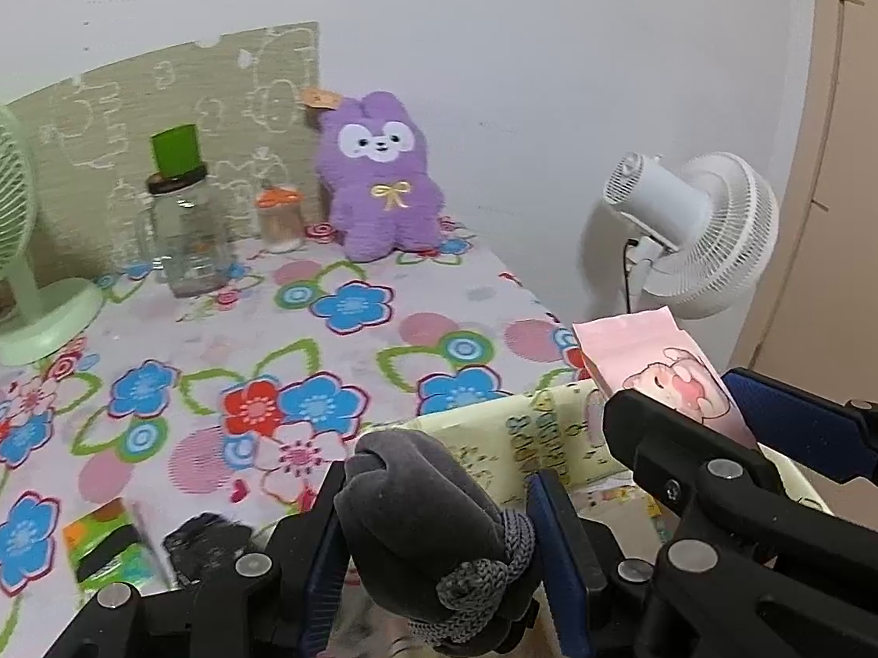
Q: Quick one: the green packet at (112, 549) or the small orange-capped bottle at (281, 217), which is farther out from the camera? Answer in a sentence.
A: Given the small orange-capped bottle at (281, 217) and the green packet at (112, 549), the farther one from the lens is the small orange-capped bottle.
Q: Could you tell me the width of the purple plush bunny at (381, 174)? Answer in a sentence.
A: The estimated width of the purple plush bunny at (381, 174) is 12 centimeters.
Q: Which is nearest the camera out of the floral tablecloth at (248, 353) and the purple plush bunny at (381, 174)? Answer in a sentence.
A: Depth-wise, of the floral tablecloth at (248, 353) and the purple plush bunny at (381, 174), the nearer is the floral tablecloth.
